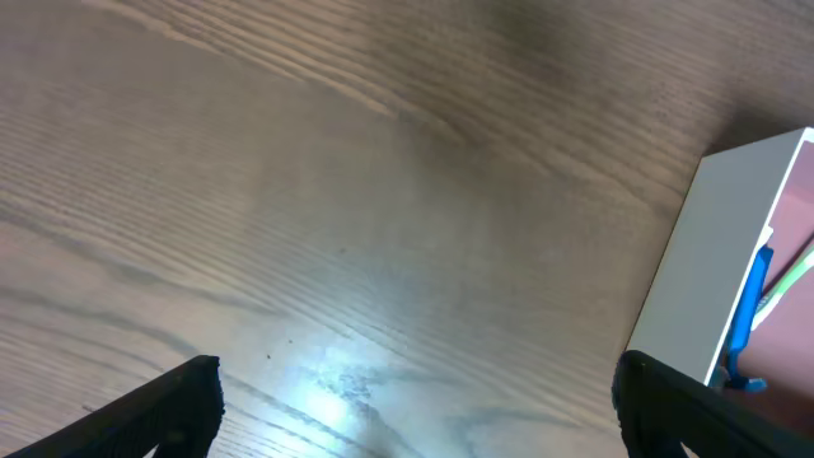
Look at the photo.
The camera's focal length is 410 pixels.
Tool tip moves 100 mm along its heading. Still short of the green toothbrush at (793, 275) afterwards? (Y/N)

Y

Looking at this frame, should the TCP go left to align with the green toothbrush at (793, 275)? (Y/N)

N

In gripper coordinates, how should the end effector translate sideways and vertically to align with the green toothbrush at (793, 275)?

307 mm right and 104 mm down

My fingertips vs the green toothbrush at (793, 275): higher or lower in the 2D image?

lower

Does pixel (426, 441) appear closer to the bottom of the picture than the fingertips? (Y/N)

Y

